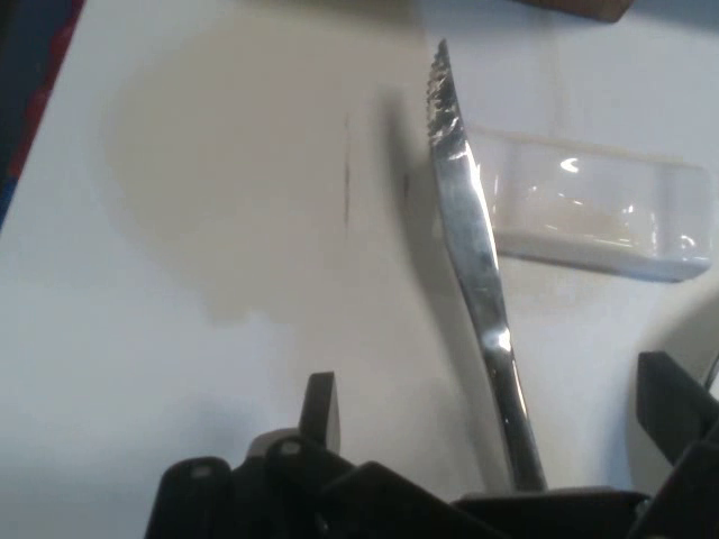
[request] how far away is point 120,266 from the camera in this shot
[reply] 24.5 cm
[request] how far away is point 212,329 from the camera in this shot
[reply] 24.2 cm
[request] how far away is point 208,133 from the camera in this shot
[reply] 25.9 cm
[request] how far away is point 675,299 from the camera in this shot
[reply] 25.5 cm
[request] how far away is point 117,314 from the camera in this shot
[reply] 24.2 cm
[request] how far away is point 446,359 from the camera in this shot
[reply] 24.4 cm
